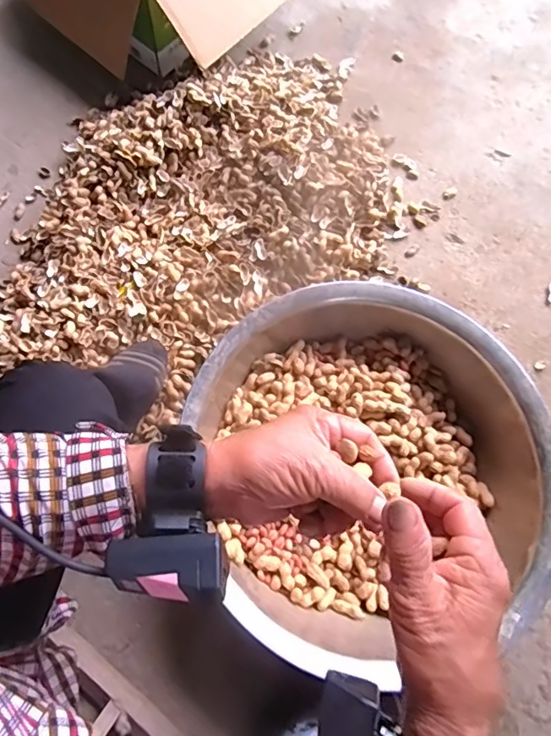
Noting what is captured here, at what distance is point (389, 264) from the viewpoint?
830 mm

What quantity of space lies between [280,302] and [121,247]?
0.289 m

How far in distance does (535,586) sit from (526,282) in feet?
1.535

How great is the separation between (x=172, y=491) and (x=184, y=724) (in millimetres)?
519

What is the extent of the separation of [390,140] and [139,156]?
44.7 cm

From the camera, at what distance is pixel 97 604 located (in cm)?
68.0

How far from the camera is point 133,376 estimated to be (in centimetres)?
54.1

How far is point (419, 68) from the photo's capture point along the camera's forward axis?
930 millimetres

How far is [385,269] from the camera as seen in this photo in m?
0.827

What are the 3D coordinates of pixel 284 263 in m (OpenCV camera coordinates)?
(0.012, -0.168, 0.785)

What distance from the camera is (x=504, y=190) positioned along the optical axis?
889 mm

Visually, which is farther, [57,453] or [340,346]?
[340,346]

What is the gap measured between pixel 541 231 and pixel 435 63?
0.380m

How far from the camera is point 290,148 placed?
31.15 inches

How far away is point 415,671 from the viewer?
284mm

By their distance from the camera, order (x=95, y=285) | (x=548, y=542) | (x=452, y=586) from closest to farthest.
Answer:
(x=452, y=586)
(x=548, y=542)
(x=95, y=285)

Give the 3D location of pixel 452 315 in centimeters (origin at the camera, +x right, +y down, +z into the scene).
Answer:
(22.7, -7.1, 67.5)

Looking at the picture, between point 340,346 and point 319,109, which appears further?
point 319,109

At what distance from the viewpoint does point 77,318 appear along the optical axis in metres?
0.730

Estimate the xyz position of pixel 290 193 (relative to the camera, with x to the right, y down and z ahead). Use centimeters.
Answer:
(2.2, -28.0, 77.9)

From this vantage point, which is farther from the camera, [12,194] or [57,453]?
[12,194]

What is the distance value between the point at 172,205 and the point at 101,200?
0.115 m

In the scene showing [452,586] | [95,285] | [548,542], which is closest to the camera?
[452,586]
